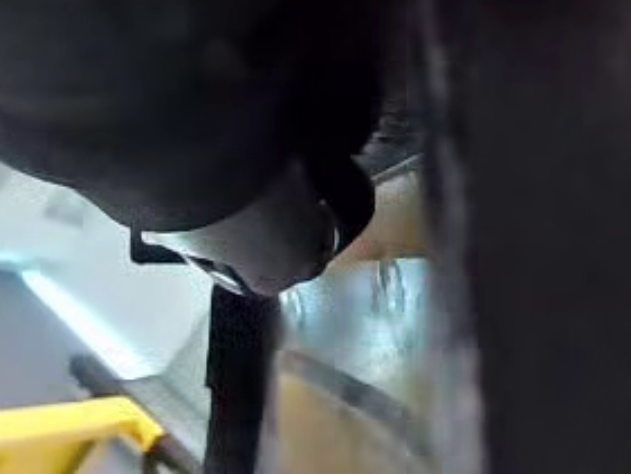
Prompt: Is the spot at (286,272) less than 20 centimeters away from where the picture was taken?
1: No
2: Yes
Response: 2

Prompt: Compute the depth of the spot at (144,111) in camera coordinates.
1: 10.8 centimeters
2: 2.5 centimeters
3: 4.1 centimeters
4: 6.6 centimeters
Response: 4

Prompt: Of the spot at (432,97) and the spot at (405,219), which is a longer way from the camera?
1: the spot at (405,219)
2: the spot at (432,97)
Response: 1

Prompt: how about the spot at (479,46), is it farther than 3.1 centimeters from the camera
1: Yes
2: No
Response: 1

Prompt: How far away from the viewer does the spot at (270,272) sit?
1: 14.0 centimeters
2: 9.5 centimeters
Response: 2

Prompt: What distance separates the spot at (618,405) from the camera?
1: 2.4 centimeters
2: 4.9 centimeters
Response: 2

